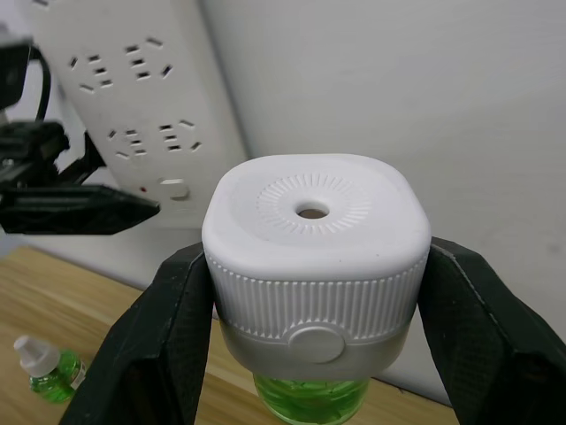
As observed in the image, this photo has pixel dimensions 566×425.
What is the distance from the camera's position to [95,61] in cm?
17.7

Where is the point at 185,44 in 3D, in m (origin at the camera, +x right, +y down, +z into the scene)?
(-0.049, -0.083, 0.170)

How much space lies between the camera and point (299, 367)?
0.272ft

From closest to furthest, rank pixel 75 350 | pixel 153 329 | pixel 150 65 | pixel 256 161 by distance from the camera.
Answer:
pixel 153 329 < pixel 256 161 < pixel 150 65 < pixel 75 350

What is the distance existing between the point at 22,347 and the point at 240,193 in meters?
0.364

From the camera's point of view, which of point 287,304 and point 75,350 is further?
point 75,350

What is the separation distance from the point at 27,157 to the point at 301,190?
0.164m

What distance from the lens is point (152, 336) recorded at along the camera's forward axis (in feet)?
0.197

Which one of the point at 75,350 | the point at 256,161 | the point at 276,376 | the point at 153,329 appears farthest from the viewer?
the point at 75,350

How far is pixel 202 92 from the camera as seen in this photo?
0.184 meters

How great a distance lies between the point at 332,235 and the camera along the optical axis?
79mm

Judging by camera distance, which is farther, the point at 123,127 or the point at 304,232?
the point at 123,127

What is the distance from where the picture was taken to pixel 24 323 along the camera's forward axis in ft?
1.402

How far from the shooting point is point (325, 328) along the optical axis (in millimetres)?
75

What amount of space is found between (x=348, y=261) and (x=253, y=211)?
0.030 m

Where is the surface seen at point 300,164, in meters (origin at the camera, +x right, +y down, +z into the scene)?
(0.005, -0.015, 0.113)

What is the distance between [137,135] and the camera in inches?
7.87

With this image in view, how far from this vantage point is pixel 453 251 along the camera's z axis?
80 mm

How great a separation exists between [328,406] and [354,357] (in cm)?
3.1

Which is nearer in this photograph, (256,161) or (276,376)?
(276,376)

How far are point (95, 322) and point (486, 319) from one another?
0.457 m

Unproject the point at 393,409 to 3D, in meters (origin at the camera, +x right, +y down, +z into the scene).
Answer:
(0.094, 0.168, 0.290)

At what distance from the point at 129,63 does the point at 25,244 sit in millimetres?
536
